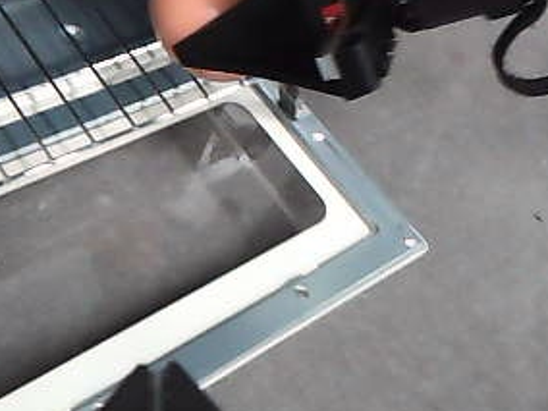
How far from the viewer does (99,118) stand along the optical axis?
0.45 metres

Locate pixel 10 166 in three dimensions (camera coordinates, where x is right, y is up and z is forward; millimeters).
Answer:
(-128, 19, 414)

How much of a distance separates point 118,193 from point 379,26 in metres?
0.19

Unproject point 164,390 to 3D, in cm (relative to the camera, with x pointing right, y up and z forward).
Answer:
(-1.4, -2.3, 10.9)

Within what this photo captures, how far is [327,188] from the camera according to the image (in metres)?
0.50

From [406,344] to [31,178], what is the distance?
8.83 inches

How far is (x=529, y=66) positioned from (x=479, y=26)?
1.87 inches

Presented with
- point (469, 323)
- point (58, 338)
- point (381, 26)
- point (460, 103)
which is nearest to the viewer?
point (381, 26)

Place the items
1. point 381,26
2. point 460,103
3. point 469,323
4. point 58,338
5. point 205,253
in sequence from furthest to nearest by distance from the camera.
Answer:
point 460,103 > point 469,323 > point 205,253 > point 58,338 > point 381,26

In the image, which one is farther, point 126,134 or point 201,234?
point 201,234

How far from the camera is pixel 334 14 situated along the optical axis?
0.35m

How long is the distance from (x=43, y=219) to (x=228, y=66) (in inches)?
5.68

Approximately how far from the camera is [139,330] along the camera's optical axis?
39.9 centimetres

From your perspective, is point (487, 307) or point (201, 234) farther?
point (487, 307)

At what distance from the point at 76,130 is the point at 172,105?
0.184ft

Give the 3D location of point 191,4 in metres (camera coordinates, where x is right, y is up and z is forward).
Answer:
(-0.035, 0.087, 0.375)

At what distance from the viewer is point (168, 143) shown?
1.690 ft

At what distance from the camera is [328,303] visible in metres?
0.44

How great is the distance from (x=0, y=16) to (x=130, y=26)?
0.08 m

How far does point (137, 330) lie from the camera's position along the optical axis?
39.8 cm

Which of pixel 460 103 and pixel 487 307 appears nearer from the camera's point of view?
pixel 487 307

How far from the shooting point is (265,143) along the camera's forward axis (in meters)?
0.54

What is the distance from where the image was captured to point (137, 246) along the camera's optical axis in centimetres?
46.8
